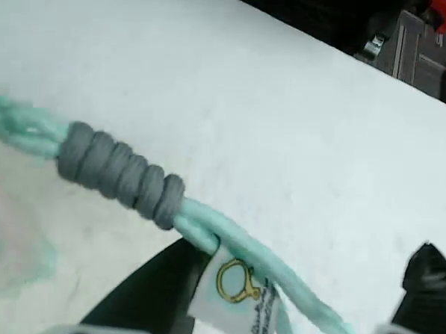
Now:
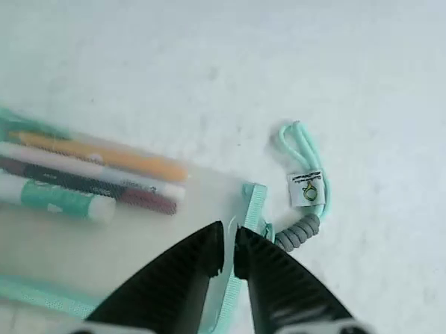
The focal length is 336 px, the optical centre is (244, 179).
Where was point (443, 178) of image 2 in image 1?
[378, 235]
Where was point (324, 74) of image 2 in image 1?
[289, 129]
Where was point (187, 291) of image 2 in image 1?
on the gripper
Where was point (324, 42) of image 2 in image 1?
[292, 102]
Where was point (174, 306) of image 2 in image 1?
on the gripper
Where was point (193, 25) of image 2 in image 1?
[179, 66]
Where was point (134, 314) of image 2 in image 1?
on the gripper
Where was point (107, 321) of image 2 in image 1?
on the gripper
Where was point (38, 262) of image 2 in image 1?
out of view
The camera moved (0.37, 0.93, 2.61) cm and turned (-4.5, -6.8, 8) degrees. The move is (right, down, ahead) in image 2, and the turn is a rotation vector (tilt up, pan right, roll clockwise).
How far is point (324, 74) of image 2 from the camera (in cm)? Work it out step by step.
Match in image 1: (289, 129)
Lens distortion: small
With the camera's turn undone = (289, 129) rotated by (4.5, 6.8, -8) degrees = (322, 91)
Shift in y = 91 − 74 = 17 px
Pixels from centre = 91 − 179 = -88 px
Depth = (focal length × move down − pixels from centre × move ahead) ÷ shift = (336 × 0.93 − (-88) × 2.61) ÷ 17 = (312.48 − (-229.68)) ÷ 17 = 542.16 ÷ 17 = 31.9 cm
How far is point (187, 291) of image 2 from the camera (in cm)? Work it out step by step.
Match in image 1: it moves with the camera, so can't triangulate
Depth by eye ≈ 9.7 cm
